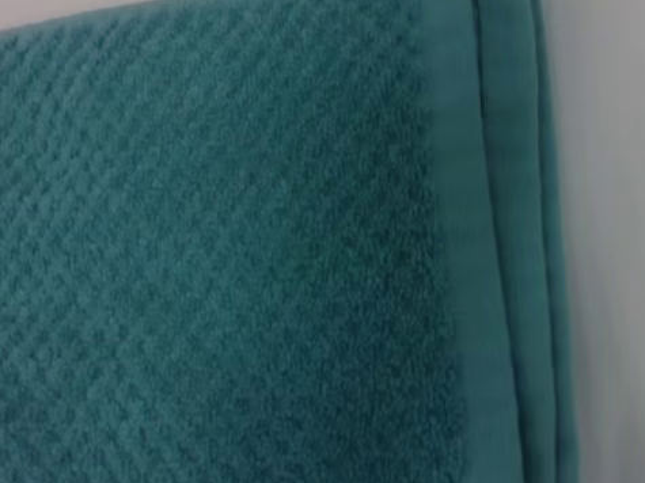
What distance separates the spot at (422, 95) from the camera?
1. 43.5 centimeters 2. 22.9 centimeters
2. 22.9 centimeters
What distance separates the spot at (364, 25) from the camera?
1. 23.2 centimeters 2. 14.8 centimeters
1. 23.2 centimeters
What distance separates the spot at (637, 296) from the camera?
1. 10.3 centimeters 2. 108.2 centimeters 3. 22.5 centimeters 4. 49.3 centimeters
3. 22.5 centimeters
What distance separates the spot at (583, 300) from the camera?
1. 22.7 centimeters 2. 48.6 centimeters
1. 22.7 centimeters
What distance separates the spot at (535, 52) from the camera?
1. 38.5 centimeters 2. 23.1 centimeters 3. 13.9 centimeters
2. 23.1 centimeters
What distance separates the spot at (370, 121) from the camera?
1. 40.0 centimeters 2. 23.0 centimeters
2. 23.0 centimeters
